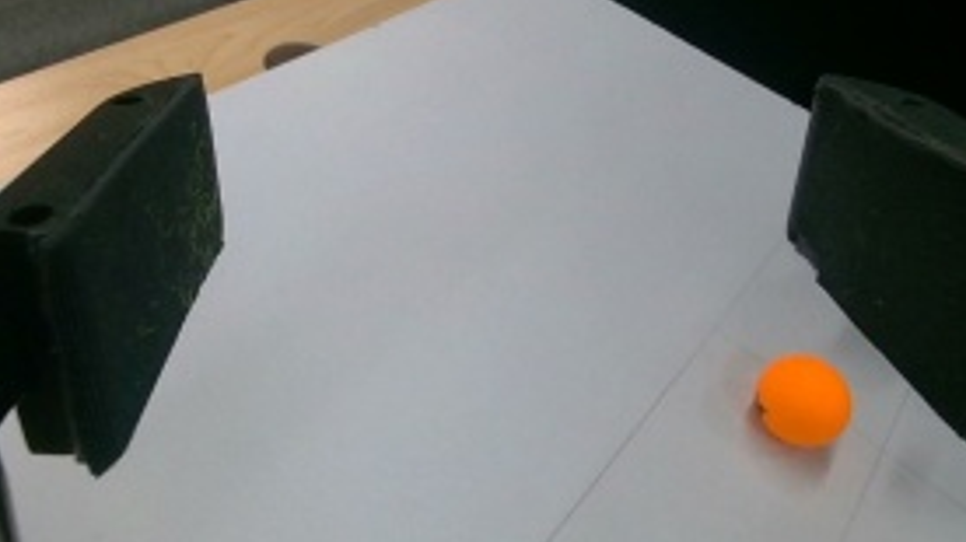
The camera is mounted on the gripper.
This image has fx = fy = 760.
The ball at (806,400) is roughly 1.6 inches across.
